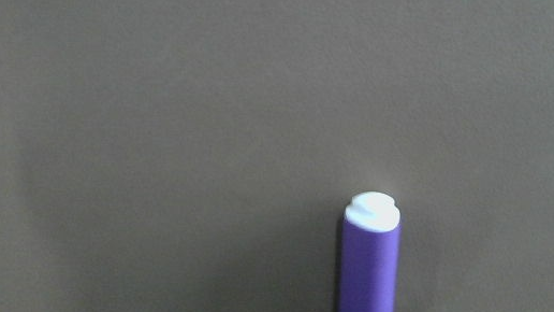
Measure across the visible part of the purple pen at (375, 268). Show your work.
Physical span ≈ 1.6 cm
Opposite edges: (339, 265), (397, 270)
Span in pixels = √((397 - 339)² + (270 - 265)²) = 58 px
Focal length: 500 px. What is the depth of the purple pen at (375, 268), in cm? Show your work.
Distance = focal length · physical span / span in pixels = 500 · 1.6 / 58 = 13.8 cm
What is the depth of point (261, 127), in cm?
14.2
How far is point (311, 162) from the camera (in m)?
0.14
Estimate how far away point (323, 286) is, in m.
0.15
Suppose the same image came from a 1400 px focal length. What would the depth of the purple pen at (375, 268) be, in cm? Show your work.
Distance = focal length · physical span / span in pixels = 1400 · 1.6 / 58 = 38.6 cm
